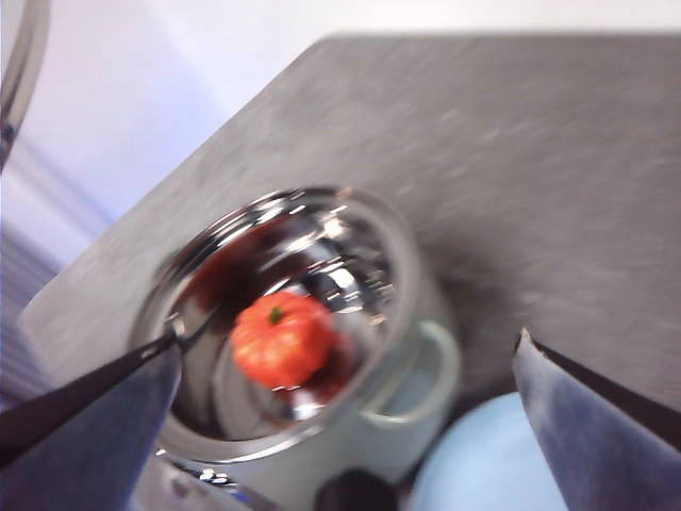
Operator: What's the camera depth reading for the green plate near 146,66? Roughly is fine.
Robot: Can't see any green plate.
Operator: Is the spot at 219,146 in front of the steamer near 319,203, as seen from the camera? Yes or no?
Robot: No.
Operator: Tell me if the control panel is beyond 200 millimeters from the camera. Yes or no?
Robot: No control panel visible.
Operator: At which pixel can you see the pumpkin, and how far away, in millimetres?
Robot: 282,339, 360 millimeters
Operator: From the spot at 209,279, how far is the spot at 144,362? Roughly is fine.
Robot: About 355 millimeters.
